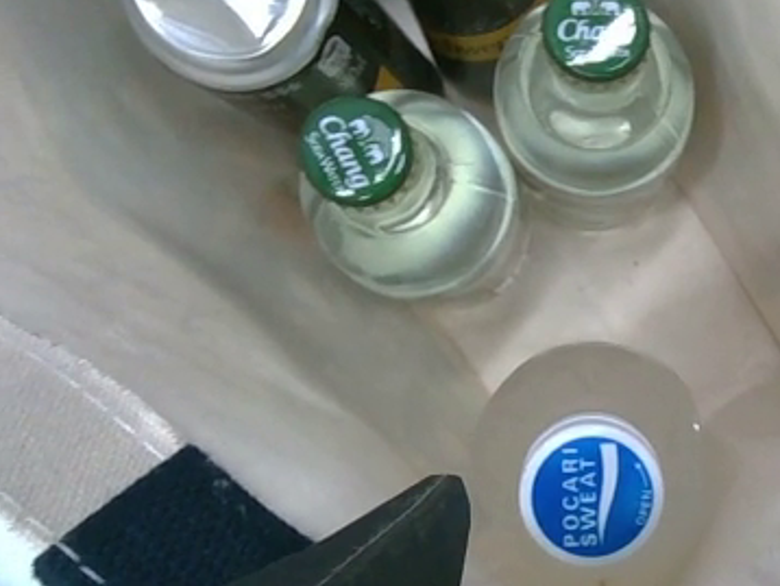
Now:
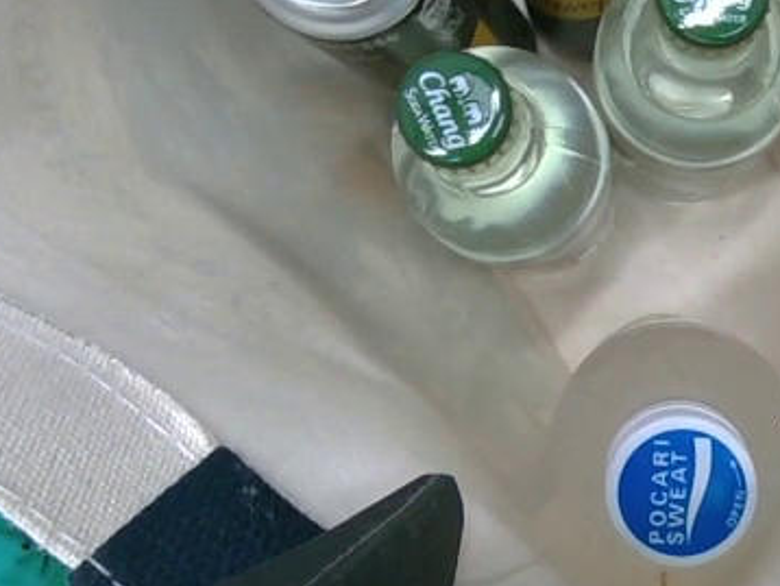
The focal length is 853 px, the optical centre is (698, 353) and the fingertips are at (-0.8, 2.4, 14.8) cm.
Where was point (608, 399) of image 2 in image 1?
[523, 417]
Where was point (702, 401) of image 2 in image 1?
[608, 412]
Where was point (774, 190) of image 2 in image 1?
[682, 215]
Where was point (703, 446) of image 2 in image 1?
[609, 451]
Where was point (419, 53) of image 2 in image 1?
[320, 99]
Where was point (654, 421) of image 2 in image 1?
[562, 432]
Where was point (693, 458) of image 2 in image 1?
[601, 463]
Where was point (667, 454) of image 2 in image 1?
[576, 461]
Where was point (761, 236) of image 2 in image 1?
[673, 259]
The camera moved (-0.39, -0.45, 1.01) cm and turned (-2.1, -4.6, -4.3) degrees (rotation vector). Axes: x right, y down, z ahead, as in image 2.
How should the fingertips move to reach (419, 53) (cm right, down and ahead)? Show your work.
Match in image 1: (320, 99)
Lens distortion: small
Corrected for the turn = (320, 99) rotated by (2.1, 4.6, 4.3) degrees = (416, 48)
Disparity in y = 48 − 53 = -5 px, too small to triangulate
Estimated depth ≈ 24.1 cm
Right of the camera = (x − centre x) × depth / focal length = (419 − 698) × 24.1 / 853 = -7.9 cm
Down from the camera = (y − centre y) × depth / focal length = (53 − 353) × 24.1 / 853 = -8.5 cm
From the fingertips = (right, down, depth) − fingertips = (-7.9, -8.5, 24.1) − (-0.8, 2.4, 14.8) = (-7.1, -10.9, 9.3) cm
If I closed now, would that point be between the fingertips? no
